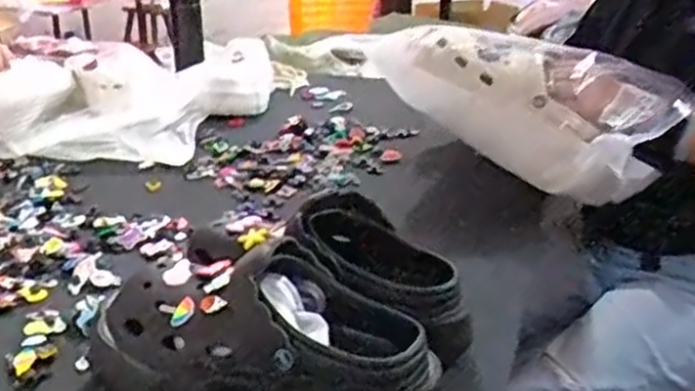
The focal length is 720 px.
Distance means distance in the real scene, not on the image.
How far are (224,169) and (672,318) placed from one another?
0.64 m

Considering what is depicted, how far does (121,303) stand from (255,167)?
1.536 feet

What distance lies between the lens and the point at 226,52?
1.27m

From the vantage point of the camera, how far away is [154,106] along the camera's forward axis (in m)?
1.16

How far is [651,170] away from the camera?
0.93 m

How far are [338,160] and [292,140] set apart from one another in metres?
0.10

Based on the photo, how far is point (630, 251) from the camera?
106.8 cm

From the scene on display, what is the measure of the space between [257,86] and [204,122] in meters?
0.12

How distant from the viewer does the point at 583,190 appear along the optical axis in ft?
2.81

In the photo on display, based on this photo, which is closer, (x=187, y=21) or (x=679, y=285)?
(x=679, y=285)

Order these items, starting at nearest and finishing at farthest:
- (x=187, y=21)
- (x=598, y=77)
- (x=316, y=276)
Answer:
(x=316, y=276)
(x=598, y=77)
(x=187, y=21)

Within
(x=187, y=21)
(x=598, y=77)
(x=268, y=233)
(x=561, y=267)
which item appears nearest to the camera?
(x=268, y=233)

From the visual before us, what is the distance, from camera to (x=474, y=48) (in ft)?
2.89

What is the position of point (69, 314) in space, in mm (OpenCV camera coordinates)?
(-252, 108, 648)

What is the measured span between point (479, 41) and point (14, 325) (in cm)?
60.7

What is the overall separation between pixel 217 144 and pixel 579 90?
53.5 centimetres

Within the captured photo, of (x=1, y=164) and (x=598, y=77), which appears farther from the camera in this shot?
(x=1, y=164)

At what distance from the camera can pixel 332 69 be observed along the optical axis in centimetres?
155.4

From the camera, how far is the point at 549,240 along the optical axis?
1.09 metres

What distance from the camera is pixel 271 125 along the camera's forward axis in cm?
116.5

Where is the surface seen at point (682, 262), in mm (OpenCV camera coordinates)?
(458, 92, 1009)

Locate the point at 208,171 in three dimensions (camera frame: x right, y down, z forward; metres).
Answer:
(-0.193, -0.033, 0.998)

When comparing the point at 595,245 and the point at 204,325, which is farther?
the point at 595,245
